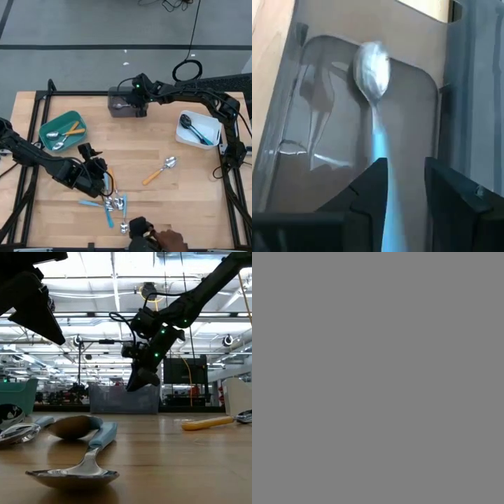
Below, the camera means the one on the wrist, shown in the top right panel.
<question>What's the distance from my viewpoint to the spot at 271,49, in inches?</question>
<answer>The estimated depth of the spot at 271,49 from the camera is 6.1 in.</answer>
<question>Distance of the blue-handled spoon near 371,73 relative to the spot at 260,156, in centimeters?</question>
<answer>distance from the spot at 260,156 to the blue-handled spoon near 371,73 is roughly 9.3 cm</answer>
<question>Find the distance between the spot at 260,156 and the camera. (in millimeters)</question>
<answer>The range from the camera to the spot at 260,156 is 141 mm.</answer>
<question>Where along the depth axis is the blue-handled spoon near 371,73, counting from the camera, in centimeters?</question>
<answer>The blue-handled spoon near 371,73 appears at a camera distance of 16.7 cm.</answer>
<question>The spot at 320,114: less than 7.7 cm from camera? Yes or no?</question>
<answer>No.</answer>
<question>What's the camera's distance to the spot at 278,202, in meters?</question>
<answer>The range from the camera to the spot at 278,202 is 0.139 m.</answer>
